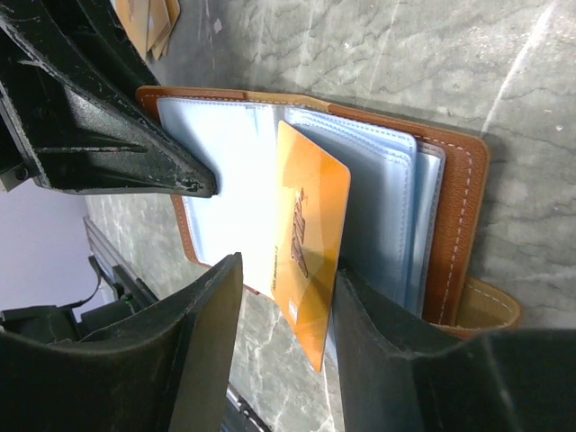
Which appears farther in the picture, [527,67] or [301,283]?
[301,283]

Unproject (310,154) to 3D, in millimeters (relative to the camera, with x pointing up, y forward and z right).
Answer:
(20, 128, 7)

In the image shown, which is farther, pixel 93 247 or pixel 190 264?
pixel 93 247

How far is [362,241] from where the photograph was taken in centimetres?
12.9

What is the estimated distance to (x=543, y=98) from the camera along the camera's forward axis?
0.283 feet

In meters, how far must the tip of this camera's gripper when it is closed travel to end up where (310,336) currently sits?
0.030

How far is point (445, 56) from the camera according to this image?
10.2 cm

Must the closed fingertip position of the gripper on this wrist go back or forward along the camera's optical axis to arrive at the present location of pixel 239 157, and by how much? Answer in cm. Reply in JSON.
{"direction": "forward", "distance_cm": 2.0}

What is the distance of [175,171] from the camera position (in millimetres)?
181

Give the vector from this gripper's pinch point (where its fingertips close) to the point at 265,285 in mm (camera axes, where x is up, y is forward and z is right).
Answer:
(-15, 38, -10)

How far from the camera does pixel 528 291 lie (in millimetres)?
100

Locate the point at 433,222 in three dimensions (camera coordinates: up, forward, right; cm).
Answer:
(-0.2, 10.9, 4.1)

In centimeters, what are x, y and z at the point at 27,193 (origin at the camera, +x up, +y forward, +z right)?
(3.7, 63.6, -41.8)

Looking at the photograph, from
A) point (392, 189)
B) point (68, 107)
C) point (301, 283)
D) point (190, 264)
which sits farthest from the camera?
point (190, 264)

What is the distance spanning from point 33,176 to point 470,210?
0.195m

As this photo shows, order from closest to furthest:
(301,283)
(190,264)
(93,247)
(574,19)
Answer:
(574,19) → (301,283) → (190,264) → (93,247)

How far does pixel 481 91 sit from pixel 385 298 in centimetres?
5.8

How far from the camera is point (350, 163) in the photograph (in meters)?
0.124

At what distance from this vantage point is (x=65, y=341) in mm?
394

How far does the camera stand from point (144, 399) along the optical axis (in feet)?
0.186

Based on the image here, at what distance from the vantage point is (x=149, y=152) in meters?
0.178

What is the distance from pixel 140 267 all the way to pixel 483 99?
17.17 inches

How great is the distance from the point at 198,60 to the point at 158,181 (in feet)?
0.241

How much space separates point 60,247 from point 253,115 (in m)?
0.670

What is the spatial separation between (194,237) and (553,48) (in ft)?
0.609

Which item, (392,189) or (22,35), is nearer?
(392,189)

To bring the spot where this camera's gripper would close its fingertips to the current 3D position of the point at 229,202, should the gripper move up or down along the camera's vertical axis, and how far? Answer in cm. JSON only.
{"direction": "up", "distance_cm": 2.4}
